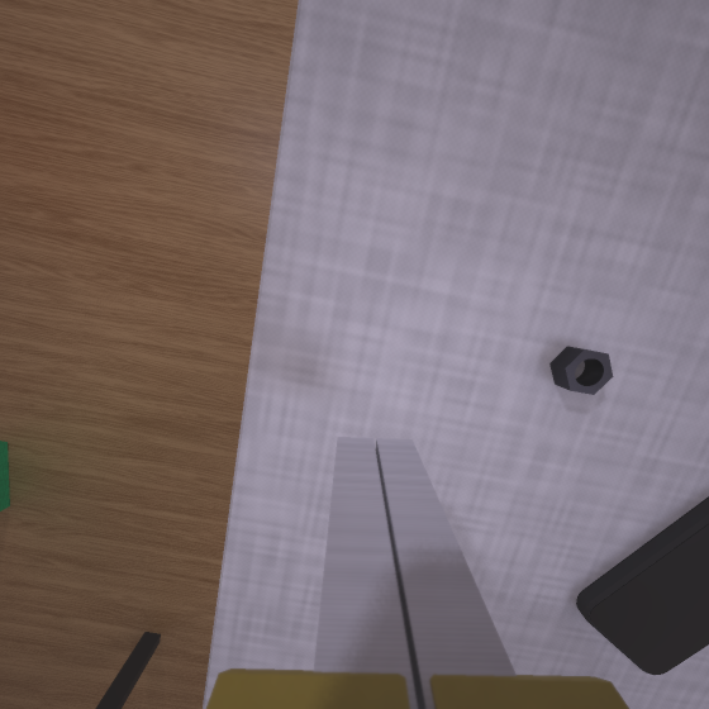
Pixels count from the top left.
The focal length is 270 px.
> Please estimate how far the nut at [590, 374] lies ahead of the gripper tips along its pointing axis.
3.8 cm
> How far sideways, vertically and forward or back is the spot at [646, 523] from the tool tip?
Right: 15.2 cm, then down: 6.6 cm, then forward: 4.0 cm
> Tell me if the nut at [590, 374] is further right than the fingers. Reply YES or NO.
YES
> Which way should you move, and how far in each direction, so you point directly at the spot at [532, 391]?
Right: 8.1 cm, then up: 0.8 cm
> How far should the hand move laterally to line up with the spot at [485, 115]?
Right: 4.8 cm
